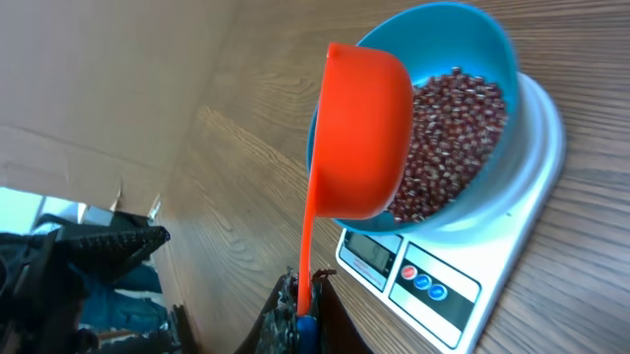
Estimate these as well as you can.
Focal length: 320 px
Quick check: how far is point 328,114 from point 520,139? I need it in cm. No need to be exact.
16 centimeters.
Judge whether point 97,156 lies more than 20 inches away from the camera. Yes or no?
Yes.
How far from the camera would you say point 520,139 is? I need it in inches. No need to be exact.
8 inches.
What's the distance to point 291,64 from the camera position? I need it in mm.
566 millimeters.
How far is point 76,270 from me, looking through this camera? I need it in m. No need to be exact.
0.26 meters.
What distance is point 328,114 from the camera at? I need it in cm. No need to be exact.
10 centimeters.
